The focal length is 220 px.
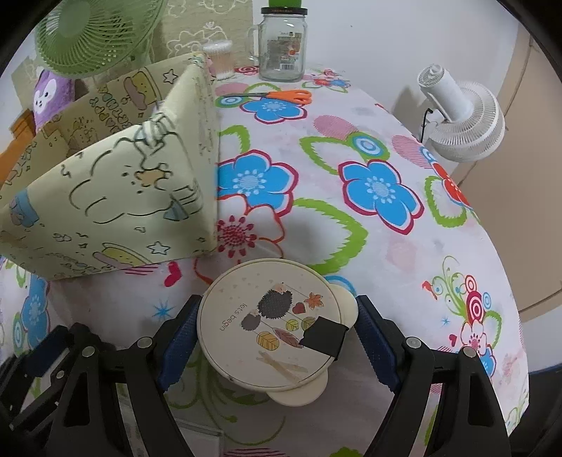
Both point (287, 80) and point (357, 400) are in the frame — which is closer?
point (357, 400)

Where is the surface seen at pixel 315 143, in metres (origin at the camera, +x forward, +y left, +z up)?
(0.200, -0.036, 0.098)

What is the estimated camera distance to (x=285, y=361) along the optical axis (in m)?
0.086

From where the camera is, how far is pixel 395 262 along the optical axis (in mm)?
139

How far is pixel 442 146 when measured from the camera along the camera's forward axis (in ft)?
1.386

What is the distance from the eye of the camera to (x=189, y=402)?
0.093 metres

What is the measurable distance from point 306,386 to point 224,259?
9.3 centimetres

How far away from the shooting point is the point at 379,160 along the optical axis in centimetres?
19.3

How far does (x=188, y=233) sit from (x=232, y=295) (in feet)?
0.131

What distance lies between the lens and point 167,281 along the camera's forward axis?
0.130 metres

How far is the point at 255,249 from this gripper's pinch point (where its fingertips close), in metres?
0.037

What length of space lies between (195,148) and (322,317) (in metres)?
0.101

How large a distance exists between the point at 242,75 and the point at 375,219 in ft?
1.188

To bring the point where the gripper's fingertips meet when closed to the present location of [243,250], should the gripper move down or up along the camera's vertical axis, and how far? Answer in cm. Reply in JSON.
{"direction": "up", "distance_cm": 3.0}

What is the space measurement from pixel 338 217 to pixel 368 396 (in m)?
0.125

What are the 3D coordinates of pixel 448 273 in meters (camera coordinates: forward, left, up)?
(0.135, -0.136, -0.026)

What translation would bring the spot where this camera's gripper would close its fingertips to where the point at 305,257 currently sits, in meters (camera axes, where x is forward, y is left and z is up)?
(0.011, -0.016, 0.025)

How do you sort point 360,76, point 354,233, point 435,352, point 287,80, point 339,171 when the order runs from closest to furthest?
point 435,352 → point 354,233 → point 339,171 → point 287,80 → point 360,76

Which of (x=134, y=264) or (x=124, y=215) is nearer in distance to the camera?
(x=124, y=215)

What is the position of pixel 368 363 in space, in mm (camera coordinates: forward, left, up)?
(107, -53, -74)

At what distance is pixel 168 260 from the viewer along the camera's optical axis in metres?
0.127

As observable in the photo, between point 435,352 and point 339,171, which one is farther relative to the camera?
point 339,171

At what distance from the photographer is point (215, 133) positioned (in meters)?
0.166

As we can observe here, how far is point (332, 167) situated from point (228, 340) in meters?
0.162

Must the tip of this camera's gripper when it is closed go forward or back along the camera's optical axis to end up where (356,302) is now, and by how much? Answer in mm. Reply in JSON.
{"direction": "back", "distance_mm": 23}

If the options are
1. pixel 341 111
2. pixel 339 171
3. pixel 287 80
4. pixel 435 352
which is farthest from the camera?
pixel 287 80

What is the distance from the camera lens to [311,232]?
0.149 meters
